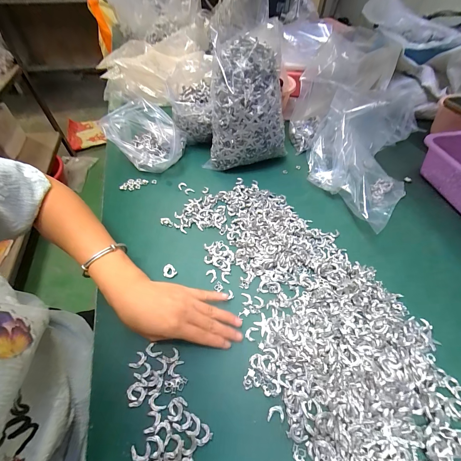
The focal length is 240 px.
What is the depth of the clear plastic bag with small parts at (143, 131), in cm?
50.9
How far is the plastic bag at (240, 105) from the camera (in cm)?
46.3
